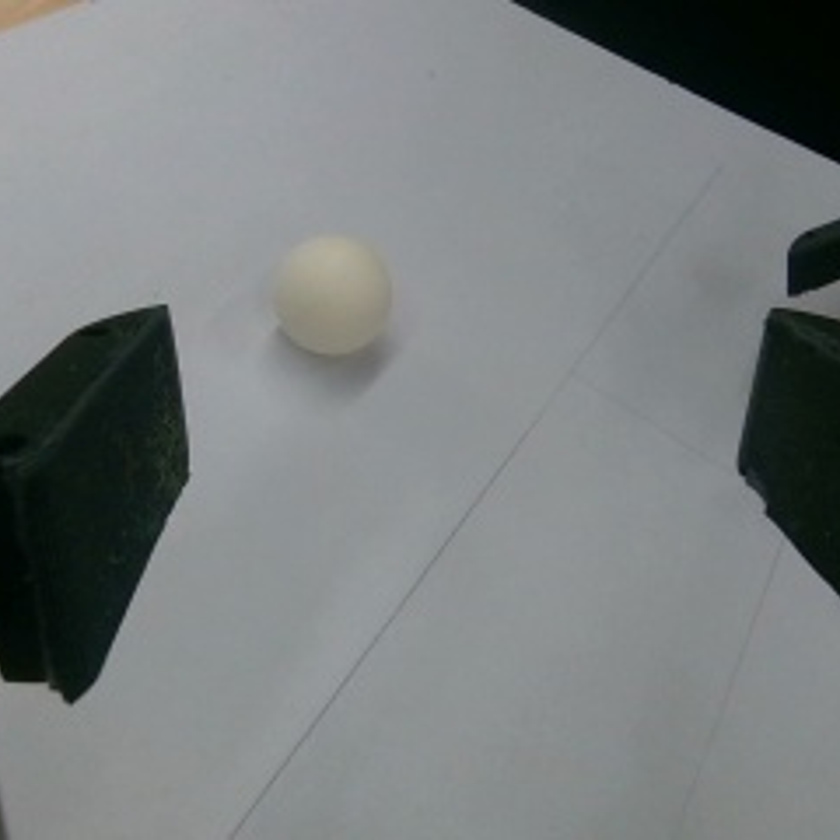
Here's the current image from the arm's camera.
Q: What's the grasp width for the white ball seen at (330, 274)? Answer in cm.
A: 3.6 cm
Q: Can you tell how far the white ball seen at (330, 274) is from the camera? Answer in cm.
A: 23.9 cm
